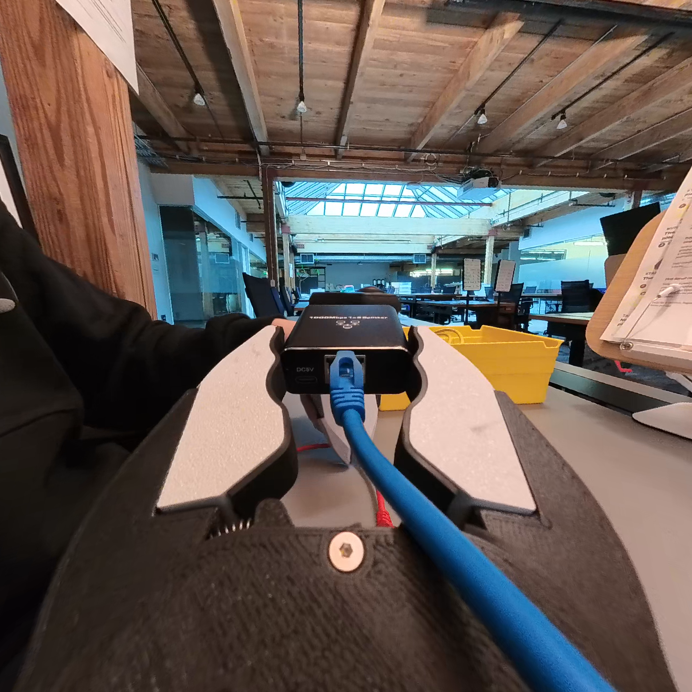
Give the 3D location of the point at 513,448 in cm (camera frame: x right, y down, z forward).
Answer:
(4.1, 2.5, 7.2)

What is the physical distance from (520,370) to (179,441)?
474 mm

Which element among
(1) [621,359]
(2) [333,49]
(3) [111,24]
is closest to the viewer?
(1) [621,359]

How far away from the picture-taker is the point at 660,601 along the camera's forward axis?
16.6cm

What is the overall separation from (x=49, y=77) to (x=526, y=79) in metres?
4.915

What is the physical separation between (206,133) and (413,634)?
6.057 metres

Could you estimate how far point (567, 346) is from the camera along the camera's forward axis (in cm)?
443.1

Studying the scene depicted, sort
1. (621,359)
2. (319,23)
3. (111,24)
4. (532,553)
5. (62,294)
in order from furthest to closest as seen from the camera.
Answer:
(319,23)
(111,24)
(621,359)
(62,294)
(532,553)

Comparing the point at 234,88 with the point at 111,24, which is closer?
the point at 111,24

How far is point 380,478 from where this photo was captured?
0.061m

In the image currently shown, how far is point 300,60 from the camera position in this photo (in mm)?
3172

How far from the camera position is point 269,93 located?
384.2 centimetres

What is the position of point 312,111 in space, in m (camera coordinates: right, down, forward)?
(-0.468, -3.333, 4.210)

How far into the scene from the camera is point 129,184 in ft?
2.584

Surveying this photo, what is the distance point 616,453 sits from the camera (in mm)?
320

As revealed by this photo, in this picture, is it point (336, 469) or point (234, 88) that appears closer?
point (336, 469)

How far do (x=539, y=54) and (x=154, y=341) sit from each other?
4.892 m

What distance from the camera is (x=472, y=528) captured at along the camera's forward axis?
62mm

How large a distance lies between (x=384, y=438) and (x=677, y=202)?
20.30 inches

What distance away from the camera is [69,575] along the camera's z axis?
50 millimetres

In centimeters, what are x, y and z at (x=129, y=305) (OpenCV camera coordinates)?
(-28.9, -5.3, 39.3)

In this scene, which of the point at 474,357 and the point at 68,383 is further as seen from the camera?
the point at 474,357

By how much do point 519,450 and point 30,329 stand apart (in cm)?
39.4
